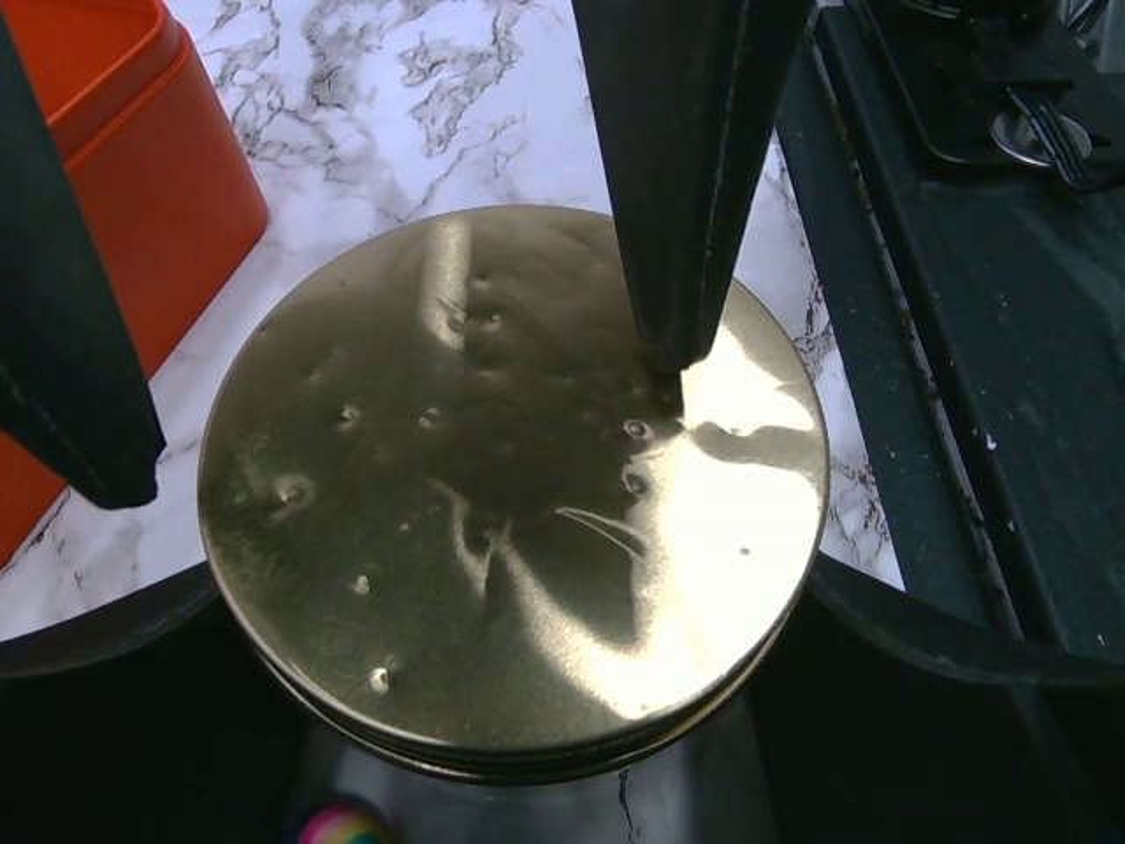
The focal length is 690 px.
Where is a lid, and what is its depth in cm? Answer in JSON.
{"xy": [510, 545], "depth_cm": 8.1}
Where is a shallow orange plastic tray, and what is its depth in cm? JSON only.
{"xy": [169, 197], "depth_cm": 16.6}
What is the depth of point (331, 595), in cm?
7.8
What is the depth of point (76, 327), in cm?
7.0
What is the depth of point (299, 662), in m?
0.074
